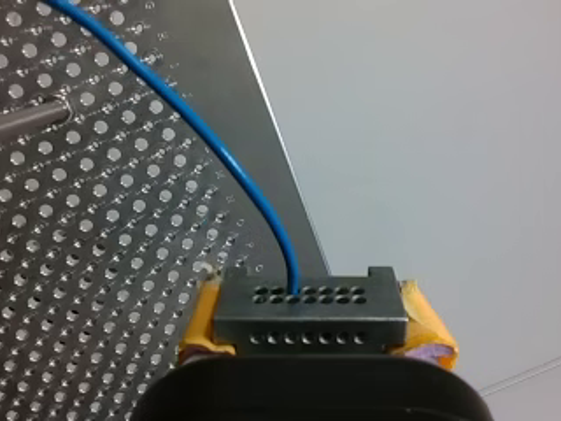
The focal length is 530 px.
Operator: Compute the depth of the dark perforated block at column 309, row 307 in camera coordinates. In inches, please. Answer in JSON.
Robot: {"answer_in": 4.4}
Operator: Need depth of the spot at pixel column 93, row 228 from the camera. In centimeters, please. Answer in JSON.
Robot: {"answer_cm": 38.9}
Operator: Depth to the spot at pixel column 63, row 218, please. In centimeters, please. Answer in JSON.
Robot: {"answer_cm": 38.5}
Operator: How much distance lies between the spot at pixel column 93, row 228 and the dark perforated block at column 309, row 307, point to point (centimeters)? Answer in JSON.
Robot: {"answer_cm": 31.3}
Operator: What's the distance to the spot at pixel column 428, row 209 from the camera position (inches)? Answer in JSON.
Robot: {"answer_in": 39.2}
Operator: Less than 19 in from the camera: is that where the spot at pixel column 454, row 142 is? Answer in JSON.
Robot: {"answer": false}
